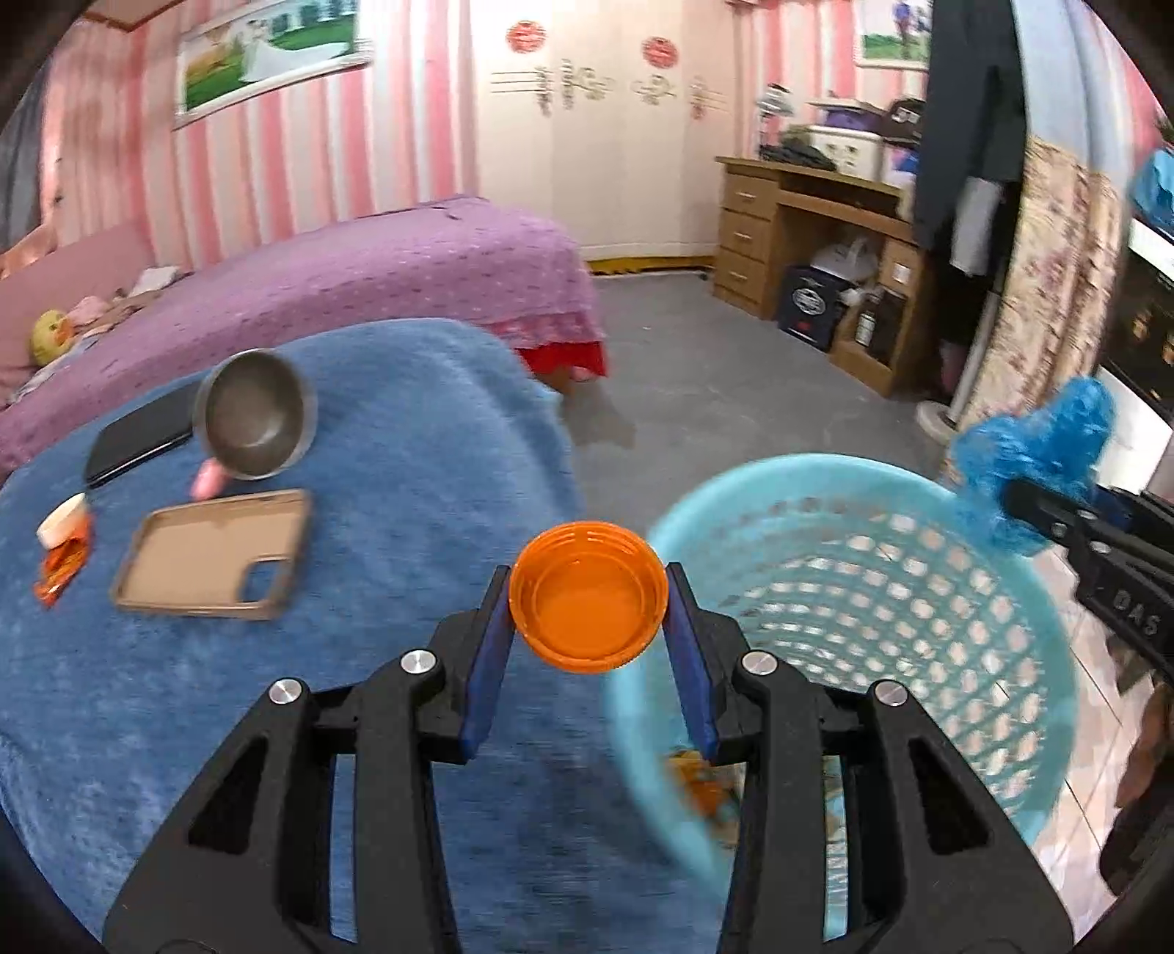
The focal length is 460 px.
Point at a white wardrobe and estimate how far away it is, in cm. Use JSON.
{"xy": [605, 104], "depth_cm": 181.2}
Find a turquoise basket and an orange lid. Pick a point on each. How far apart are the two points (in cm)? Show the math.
Turquoise basket: pixel (845, 568), depth ≈ 26.9 cm
Orange lid: pixel (588, 588), depth ≈ 10.8 cm
Difference across the image ≈ 18.1 cm
Depth difference = 26.9 - 10.8 = 16.1 cm
Straight-line distance = sqrt(difference across the image^2 + depth difference^2) = sqrt(18.1^2 + 16.1^2) = 24.2 cm
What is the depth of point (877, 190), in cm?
108.7
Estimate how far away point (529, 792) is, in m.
0.114
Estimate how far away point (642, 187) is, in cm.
216.7
